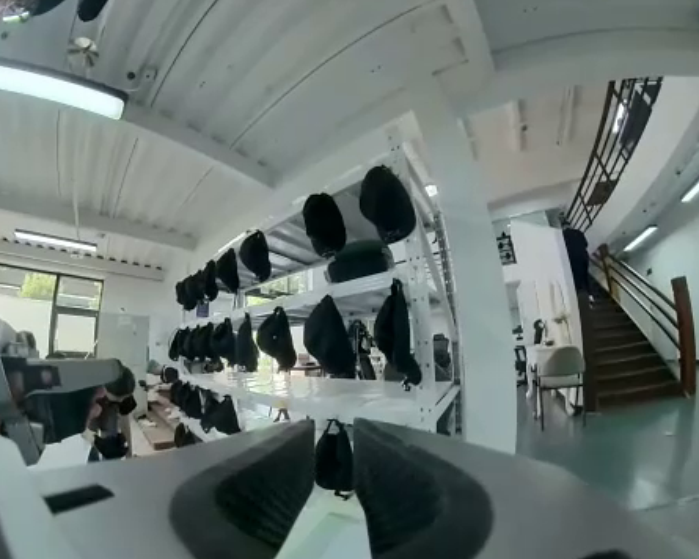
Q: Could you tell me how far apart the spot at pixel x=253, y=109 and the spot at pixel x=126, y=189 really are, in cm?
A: 170.7 cm
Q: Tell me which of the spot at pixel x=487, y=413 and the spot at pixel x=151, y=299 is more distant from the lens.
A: The spot at pixel x=151, y=299 sits farther back.
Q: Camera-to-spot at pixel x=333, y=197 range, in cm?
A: Close to 92.2 cm.
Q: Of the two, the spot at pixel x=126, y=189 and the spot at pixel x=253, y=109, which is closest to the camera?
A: Pretty sure it's the spot at pixel x=253, y=109.
